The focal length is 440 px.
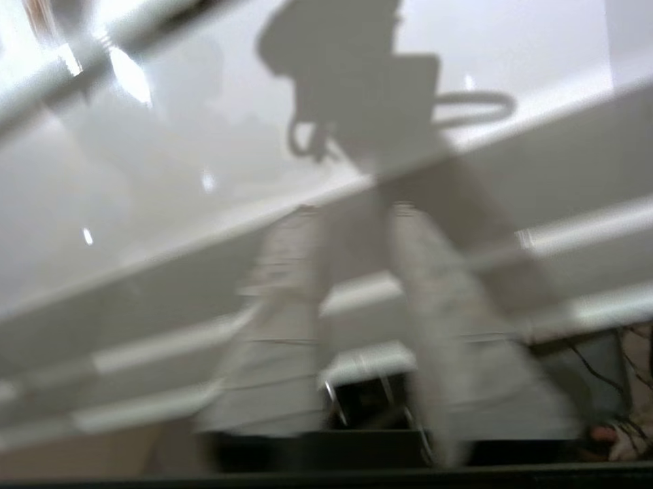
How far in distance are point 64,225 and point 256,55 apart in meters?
0.326

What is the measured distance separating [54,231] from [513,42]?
53.6 cm

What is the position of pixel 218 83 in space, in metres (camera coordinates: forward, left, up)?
(0.394, 0.098, 0.145)

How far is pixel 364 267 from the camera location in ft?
1.194

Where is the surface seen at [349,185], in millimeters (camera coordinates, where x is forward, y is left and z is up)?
(453, -23, 61)

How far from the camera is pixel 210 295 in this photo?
43.2 centimetres

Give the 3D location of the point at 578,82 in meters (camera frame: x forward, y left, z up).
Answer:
(0.373, -0.213, 0.137)

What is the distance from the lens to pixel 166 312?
44.0 cm

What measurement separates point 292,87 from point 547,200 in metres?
0.232

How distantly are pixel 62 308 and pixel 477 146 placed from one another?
21.59 inches

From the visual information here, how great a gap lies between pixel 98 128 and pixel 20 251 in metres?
0.244

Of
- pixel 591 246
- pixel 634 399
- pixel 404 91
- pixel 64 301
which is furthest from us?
pixel 634 399

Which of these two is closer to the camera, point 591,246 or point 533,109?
point 591,246

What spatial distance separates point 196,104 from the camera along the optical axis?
0.409 m

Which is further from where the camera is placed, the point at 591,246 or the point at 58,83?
the point at 58,83

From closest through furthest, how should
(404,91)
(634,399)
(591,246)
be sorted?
(591,246) → (404,91) → (634,399)

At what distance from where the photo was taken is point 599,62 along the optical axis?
36.3cm

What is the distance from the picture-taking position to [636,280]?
0.252 metres

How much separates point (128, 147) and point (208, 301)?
0.180m

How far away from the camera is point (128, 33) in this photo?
373 mm

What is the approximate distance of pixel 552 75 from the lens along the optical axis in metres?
0.371

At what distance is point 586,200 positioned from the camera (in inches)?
12.04
